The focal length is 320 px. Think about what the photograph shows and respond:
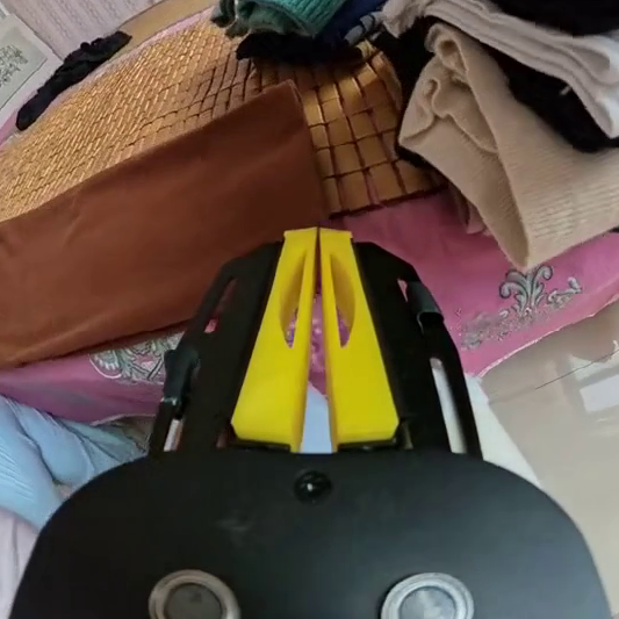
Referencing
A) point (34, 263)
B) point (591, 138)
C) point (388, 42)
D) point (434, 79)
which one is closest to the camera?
point (591, 138)

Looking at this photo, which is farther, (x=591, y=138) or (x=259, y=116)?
(x=259, y=116)

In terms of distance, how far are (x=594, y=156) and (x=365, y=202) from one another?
0.164 m

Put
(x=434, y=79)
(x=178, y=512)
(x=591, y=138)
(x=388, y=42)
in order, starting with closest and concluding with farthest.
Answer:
(x=178, y=512), (x=591, y=138), (x=434, y=79), (x=388, y=42)

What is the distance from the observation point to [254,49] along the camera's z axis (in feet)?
1.200

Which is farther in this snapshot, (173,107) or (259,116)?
(173,107)

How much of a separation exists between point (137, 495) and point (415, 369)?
6.1 centimetres

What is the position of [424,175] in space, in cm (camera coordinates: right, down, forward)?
(9.2, -10.2, 23.2)

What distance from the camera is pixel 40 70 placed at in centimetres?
119.7

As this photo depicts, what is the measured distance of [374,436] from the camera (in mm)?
64

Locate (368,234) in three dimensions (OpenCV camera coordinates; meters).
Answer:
(0.044, -0.055, 0.235)

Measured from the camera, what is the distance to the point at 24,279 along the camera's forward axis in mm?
356

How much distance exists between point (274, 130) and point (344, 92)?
110 mm

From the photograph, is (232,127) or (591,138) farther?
(232,127)

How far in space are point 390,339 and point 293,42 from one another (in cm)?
39.8

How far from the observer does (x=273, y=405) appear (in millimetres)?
69

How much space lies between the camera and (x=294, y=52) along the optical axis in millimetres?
325

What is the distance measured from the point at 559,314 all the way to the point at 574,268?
0.206 ft

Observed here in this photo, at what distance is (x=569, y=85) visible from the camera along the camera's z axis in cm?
8.6

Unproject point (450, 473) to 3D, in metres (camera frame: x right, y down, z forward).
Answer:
(0.024, 0.030, 0.052)

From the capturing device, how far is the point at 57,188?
454 millimetres

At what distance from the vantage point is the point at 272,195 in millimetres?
253

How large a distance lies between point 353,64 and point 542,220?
0.316m
